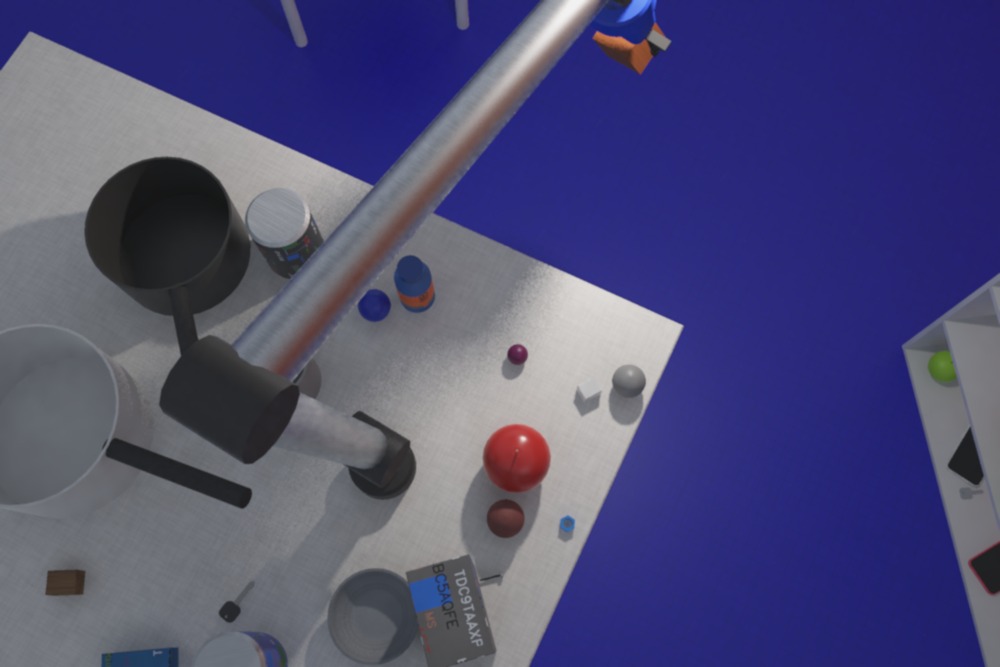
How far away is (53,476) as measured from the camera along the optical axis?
43.87 inches

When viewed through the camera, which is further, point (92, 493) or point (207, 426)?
point (92, 493)

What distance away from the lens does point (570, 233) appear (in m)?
2.103

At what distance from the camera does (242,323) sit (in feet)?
3.849

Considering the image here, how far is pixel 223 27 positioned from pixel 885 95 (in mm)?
1544

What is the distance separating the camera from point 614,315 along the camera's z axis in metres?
1.173

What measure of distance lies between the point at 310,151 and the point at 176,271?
1033 millimetres

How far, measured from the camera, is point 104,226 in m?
1.152

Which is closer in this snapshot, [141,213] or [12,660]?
[12,660]

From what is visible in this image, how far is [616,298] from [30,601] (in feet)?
2.482

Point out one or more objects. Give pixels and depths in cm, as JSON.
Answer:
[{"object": "pot", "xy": [169, 239], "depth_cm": 120.3}, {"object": "ball", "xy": [629, 381], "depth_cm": 110.8}]

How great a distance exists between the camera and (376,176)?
214.7 centimetres

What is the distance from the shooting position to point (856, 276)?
6.783 feet

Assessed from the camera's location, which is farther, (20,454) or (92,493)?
(20,454)

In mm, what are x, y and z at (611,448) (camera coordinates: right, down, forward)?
(130, 134, 1124)

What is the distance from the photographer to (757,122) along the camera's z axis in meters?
2.182

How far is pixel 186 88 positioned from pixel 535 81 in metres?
1.671

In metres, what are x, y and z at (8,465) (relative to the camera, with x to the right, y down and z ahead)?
(-0.570, 0.154, 1.118)
